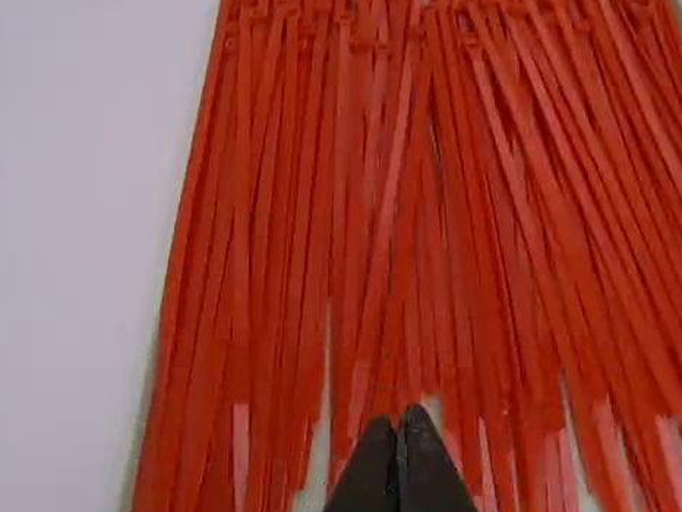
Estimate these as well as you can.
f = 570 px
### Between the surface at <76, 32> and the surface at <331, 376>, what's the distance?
It's about 25.0 cm.

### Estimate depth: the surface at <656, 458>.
I'd estimate 18.7 cm.

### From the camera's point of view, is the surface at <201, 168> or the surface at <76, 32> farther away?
That's the surface at <76, 32>.

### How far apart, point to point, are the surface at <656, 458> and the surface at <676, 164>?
The distance is about 13.1 cm.

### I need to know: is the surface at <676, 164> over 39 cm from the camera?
no

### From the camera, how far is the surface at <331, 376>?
Roughly 21.5 cm from the viewpoint.

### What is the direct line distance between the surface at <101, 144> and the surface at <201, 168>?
Somewhere around 5.8 cm.

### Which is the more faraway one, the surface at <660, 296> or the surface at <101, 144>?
The surface at <101, 144> is farther.

